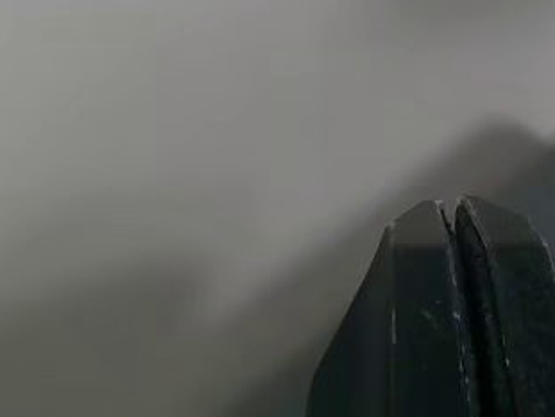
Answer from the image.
hey which is further back, pixel (477, 364) or pixel (199, 319)
a: pixel (477, 364) b: pixel (199, 319)
b
how far apart pixel (477, 364) and pixel (228, 262)
a: 6.9 cm b: 4.2 cm
a
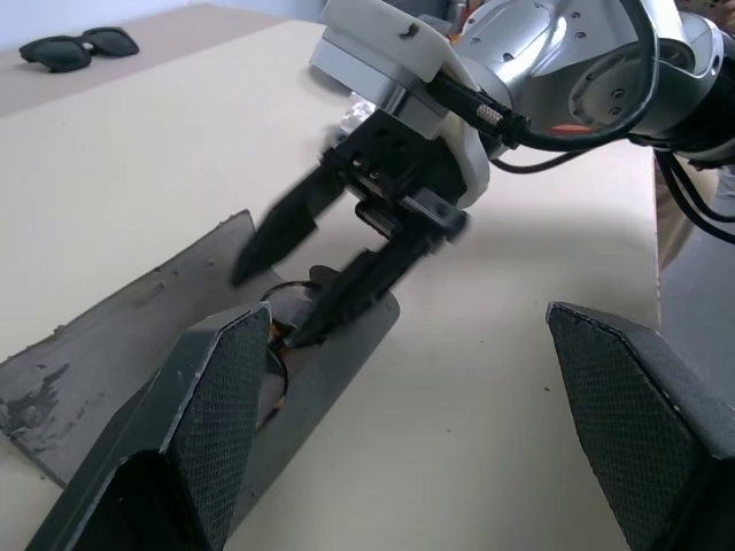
hey which is further back, pixel (645, 235) or pixel (554, 36)
a: pixel (645, 235) b: pixel (554, 36)
a
how far apart pixel (272, 247) and pixel (554, 36)
a: 25.1 cm b: 16.8 cm
b
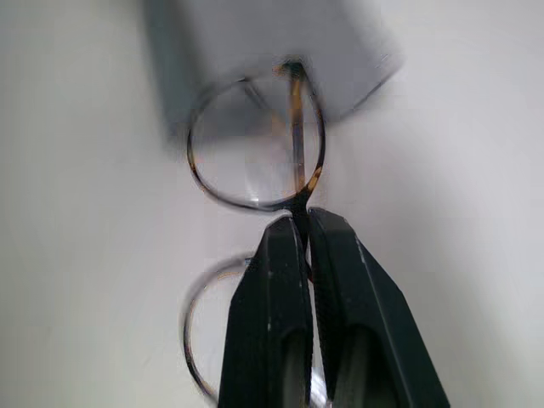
hey which is further back, pixel (308, 242) or pixel (237, 326)
a: pixel (237, 326) b: pixel (308, 242)
b
how far apart pixel (282, 285) and pixel (295, 232)
a: 2.0 cm b: 3.2 cm
a
